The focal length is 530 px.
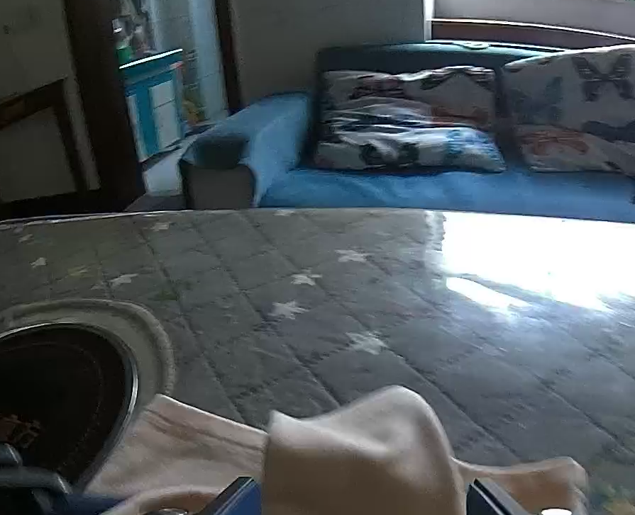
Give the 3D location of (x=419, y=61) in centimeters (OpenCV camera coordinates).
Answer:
(35.9, -74.5, 184.6)

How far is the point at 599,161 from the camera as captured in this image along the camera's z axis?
1586 mm

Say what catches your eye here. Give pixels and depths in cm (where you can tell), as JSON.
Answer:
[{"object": "round dark glass cooktop", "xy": [30, 395]}, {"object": "garment", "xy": [364, 431], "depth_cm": 21.7}, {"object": "blue sofa", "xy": [470, 190], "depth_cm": 146.9}]

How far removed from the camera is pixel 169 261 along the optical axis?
0.492 m

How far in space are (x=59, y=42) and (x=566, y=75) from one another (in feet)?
7.413

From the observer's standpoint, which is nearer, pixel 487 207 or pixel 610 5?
pixel 487 207

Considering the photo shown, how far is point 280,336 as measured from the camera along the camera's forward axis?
0.362 meters

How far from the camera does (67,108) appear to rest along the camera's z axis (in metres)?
2.408

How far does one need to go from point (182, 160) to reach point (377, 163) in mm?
601

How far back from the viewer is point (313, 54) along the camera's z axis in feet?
6.703

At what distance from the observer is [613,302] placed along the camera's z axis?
35.7 centimetres

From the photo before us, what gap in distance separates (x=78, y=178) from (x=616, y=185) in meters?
2.448

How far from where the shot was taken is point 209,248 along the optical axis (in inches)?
19.97

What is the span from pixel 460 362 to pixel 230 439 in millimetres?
149

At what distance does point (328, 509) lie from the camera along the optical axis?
189 millimetres

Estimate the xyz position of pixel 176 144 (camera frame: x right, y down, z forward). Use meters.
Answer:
(-1.031, -0.852, 3.723)

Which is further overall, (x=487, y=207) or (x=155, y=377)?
(x=487, y=207)

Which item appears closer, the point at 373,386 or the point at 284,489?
the point at 284,489
